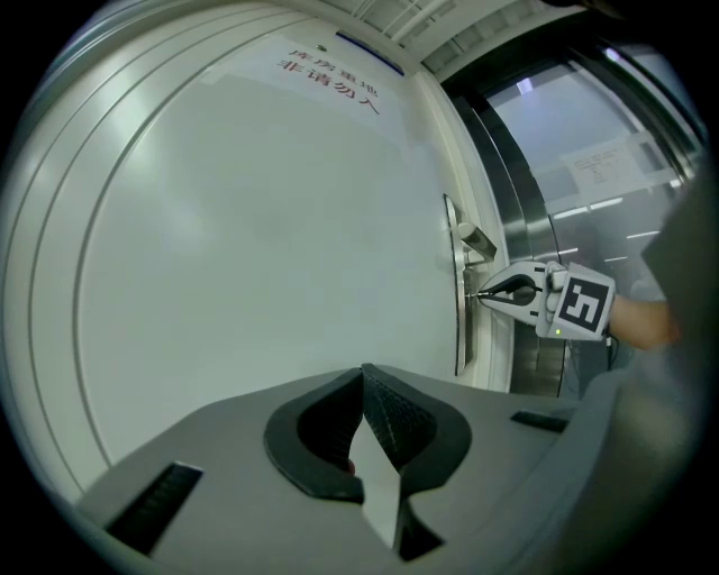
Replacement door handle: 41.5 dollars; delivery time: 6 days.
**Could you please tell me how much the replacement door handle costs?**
41.5 dollars

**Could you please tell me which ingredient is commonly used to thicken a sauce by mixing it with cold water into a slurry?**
Cornstarch

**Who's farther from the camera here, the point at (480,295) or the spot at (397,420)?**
The point at (480,295).

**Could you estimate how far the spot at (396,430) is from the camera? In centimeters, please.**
Around 7.3cm.

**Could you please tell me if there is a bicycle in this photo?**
No, there isn't.

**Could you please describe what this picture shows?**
A wide-angle view shows a pale door with red Chinese writing near its top, a hand-held gripper reaching towards its metal handle, and another gripper's black jaws in the foreground.

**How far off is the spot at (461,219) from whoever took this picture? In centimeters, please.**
Around 30.5cm.

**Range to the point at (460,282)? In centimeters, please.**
Around 26.5cm.

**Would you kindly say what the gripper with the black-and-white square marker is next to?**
It is next to the metal handle of the door.

